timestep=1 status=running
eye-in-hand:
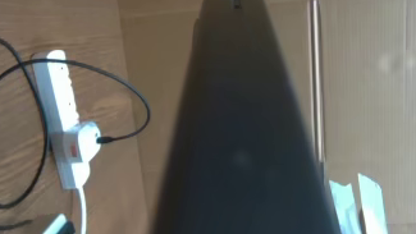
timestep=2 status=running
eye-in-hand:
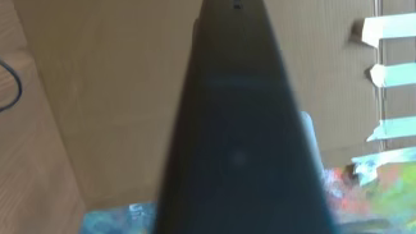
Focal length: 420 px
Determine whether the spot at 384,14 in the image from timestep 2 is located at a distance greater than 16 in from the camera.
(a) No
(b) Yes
b
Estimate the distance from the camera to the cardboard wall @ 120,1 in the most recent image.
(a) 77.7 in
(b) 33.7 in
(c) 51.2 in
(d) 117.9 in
b
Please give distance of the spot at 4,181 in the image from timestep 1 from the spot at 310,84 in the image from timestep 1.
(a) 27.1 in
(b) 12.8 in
a
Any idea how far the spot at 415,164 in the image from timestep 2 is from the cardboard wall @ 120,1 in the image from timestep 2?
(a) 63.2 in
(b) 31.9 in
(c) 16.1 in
b
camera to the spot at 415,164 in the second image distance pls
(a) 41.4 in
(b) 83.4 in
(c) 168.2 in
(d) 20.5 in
a
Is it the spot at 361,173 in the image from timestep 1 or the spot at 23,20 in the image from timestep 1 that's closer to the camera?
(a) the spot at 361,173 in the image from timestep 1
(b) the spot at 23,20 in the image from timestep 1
b
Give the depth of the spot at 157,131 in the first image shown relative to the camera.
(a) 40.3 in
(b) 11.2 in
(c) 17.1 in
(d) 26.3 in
a
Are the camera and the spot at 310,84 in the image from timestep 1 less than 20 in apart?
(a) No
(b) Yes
a
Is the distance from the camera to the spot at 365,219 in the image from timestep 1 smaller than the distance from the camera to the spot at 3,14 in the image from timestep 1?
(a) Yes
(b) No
b
